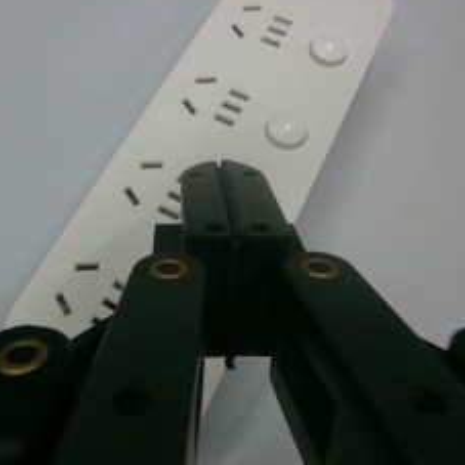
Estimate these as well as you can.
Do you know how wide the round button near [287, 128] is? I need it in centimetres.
Just about 1.4 cm.
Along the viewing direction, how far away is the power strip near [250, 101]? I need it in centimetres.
The power strip near [250, 101] sits about 17.4 cm away.
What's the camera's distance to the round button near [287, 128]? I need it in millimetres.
Roughly 166 mm.
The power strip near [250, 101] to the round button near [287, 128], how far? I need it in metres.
It's about 0.019 m.
